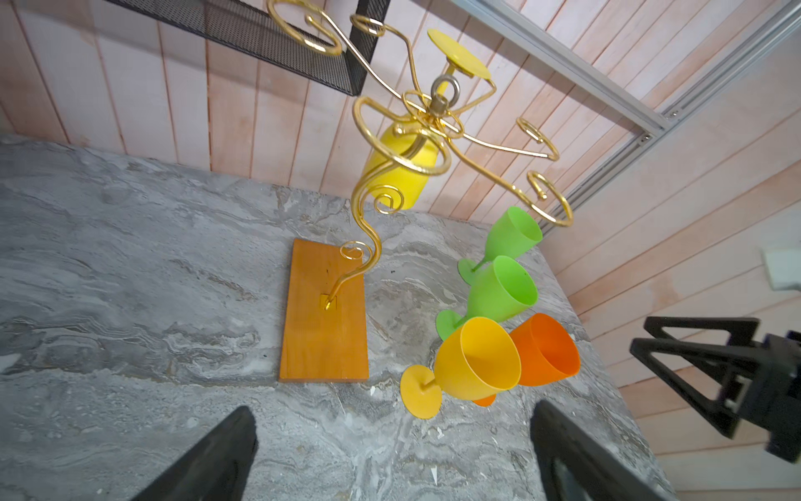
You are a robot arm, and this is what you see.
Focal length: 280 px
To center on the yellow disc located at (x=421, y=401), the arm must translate right.
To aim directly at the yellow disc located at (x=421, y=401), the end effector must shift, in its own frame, down.
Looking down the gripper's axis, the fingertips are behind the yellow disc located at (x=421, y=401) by 0.221 m.
